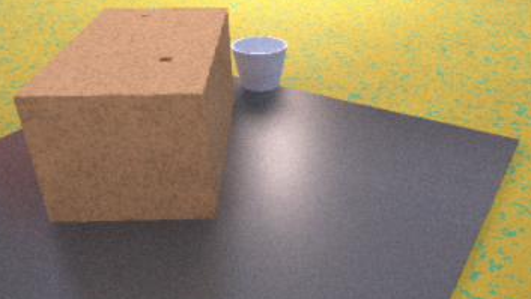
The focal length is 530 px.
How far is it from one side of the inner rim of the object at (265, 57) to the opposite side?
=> ~4.5 centimetres
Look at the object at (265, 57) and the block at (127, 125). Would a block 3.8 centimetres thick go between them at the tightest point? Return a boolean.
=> false
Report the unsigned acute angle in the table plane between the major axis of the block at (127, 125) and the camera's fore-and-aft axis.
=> ~2°
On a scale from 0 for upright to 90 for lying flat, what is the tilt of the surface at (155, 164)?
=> ~0°
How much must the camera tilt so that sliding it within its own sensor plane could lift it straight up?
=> ~29°
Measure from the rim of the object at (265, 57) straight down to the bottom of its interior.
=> ~3.0 centimetres
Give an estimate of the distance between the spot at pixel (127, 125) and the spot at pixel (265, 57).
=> ~19.3 centimetres
